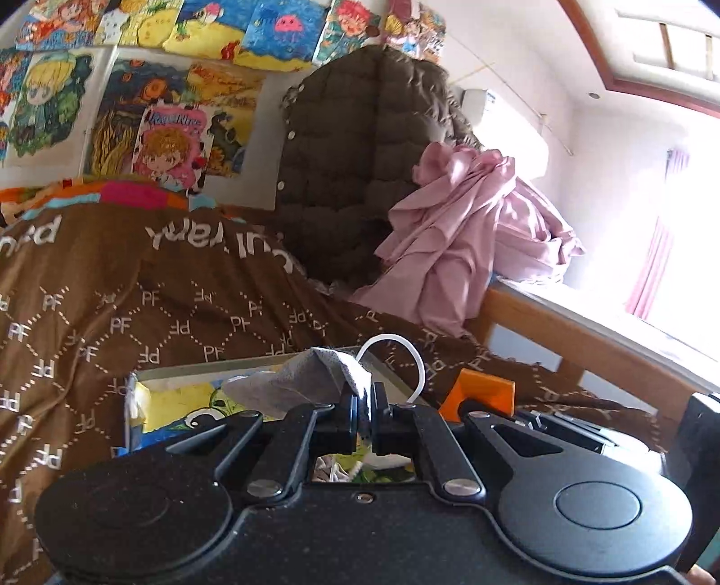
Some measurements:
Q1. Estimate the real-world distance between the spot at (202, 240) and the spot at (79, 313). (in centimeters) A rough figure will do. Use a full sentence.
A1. As the crow flies, the spot at (202, 240) to the spot at (79, 313) is 27 cm.

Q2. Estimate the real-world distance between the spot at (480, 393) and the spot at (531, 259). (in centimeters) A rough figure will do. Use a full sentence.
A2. As the crow flies, the spot at (480, 393) to the spot at (531, 259) is 45 cm.

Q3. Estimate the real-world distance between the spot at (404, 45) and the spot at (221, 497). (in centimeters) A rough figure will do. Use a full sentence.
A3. As the crow flies, the spot at (404, 45) to the spot at (221, 497) is 156 cm.

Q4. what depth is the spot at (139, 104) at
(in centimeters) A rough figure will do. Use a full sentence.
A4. In camera coordinates, the spot at (139, 104) has a depth of 69 cm.

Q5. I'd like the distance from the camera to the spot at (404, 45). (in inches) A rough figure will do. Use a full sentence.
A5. The spot at (404, 45) appears at a camera distance of 43 in.

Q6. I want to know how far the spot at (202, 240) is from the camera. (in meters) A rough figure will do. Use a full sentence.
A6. Measured from the camera, the spot at (202, 240) is 0.56 m away.

